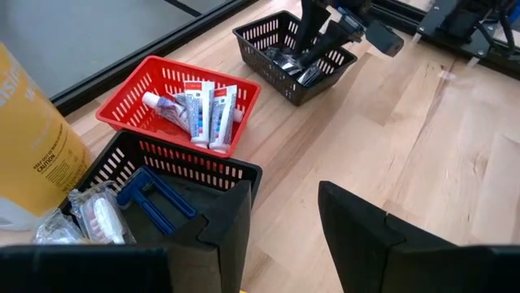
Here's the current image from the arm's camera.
Pointing the fingers straight at the red plastic basket at (133, 89) calls for a shift of 16.7 cm to the left and 1.4 cm up.
For alignment with the tall yellow canister at (33, 139), the direction of travel is left.
Moving straight along its axis, the tool tip reaches the level of the tall yellow canister at (33, 139) after 9.7 cm.
Ignoring sideways offset, the red plastic basket at (133, 89) is ahead of the fingertips along the gripper's pointing direction by 22.7 cm.
